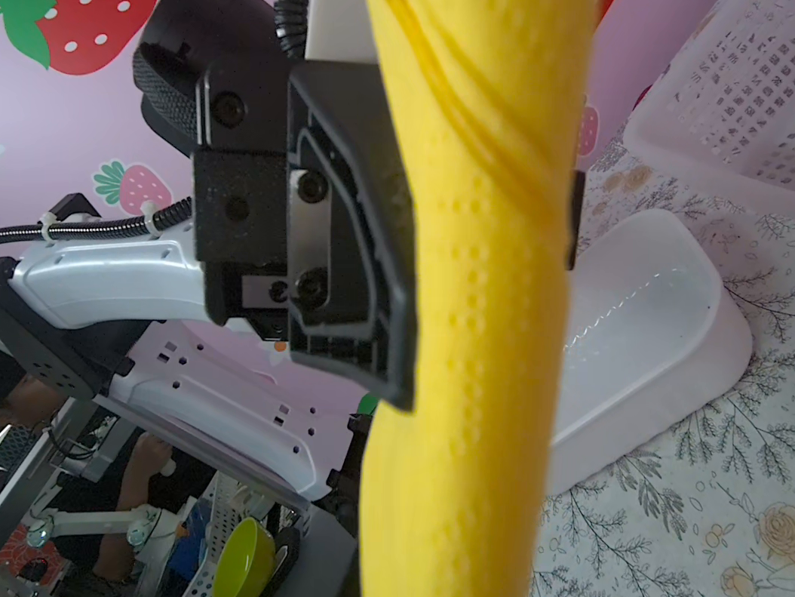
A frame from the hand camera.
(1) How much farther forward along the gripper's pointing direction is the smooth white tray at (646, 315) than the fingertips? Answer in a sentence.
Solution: The smooth white tray at (646, 315) lies ahead of the gripper tips, along the gripper axis, by 12.7 in.
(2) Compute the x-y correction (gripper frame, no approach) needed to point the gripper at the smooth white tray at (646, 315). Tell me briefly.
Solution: Move 8.2 in right and 6.8 in down.
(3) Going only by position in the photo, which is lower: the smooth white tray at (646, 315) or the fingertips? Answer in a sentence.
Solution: In the photo, the fingertips appear lower than the smooth white tray at (646, 315).
